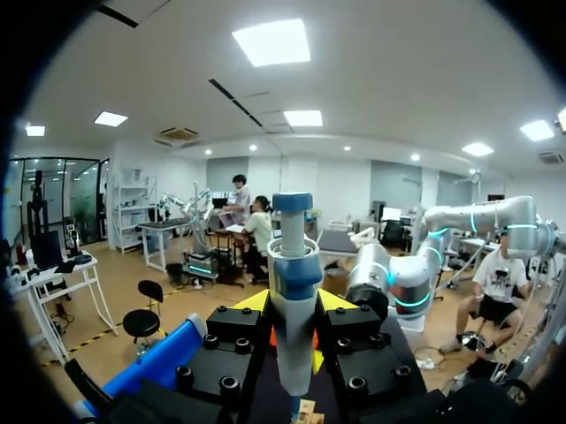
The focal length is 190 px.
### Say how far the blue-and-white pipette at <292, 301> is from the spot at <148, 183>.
17.4 ft.

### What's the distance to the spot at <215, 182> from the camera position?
19.2 ft.

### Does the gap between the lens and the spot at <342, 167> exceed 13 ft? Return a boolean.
True

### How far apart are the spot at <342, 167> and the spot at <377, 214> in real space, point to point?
5.4 ft.

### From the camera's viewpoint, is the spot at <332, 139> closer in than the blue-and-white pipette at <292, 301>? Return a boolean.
False

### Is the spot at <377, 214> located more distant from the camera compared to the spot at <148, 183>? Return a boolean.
True

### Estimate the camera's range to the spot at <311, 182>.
17.0 ft.

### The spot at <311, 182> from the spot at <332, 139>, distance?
5.6 ft.

